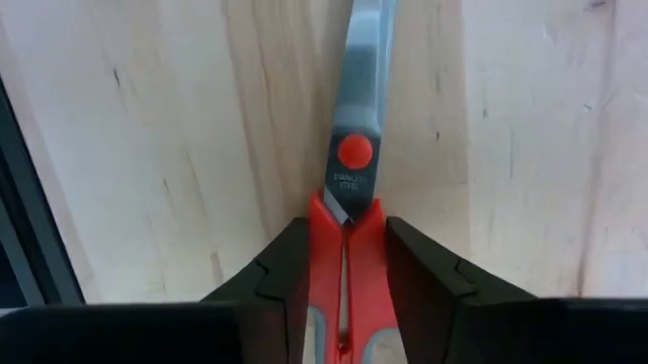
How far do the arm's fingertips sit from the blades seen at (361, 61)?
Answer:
2 inches
